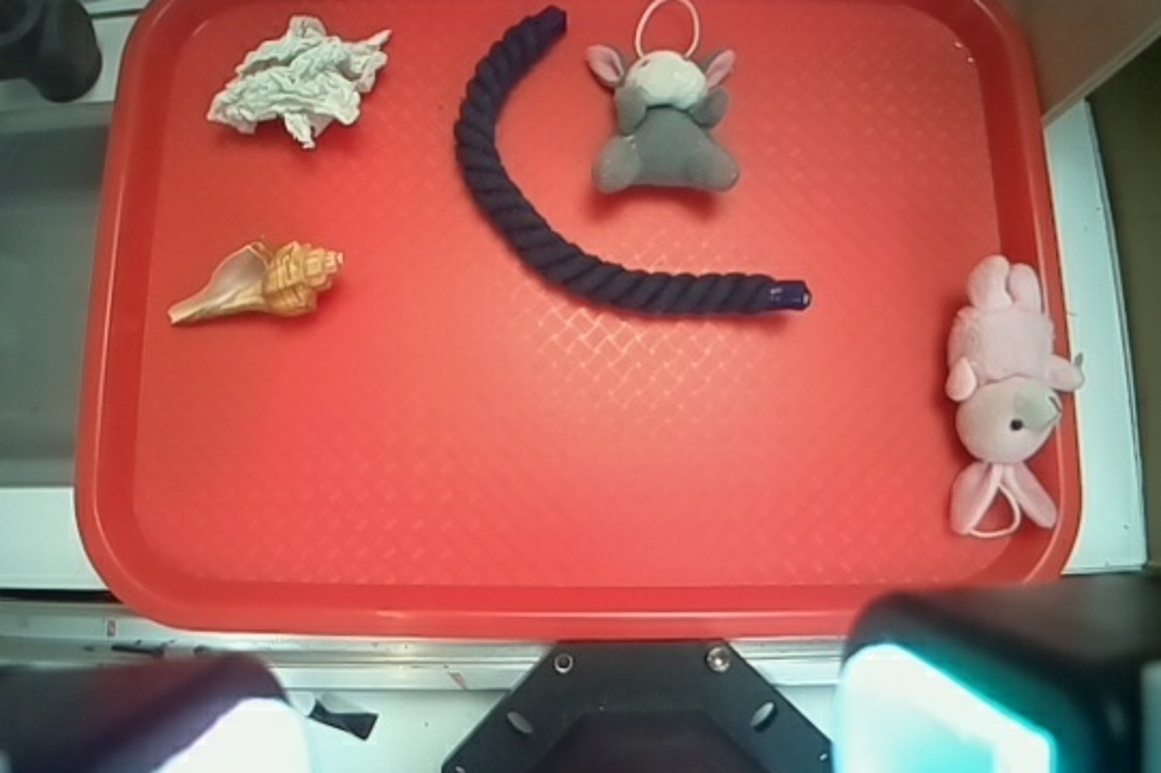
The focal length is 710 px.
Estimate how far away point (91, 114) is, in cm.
30.4
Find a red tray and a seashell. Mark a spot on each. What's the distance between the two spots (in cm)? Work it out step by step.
Red tray: at (575, 532), depth ≈ 29.0 cm
Seashell: at (260, 283), depth ≈ 27.3 cm
Gap across the image ≈ 15.8 cm
Depth gap = 29.0 − 27.3 = 1.7 cm
Straight-line distance = √(gap across the image² + depth gap²) = √(15.8² + 1.7²) = 15.9 cm
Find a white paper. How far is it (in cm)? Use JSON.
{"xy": [298, 76], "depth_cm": 28.7}
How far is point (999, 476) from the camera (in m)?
0.29
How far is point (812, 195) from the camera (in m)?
0.31
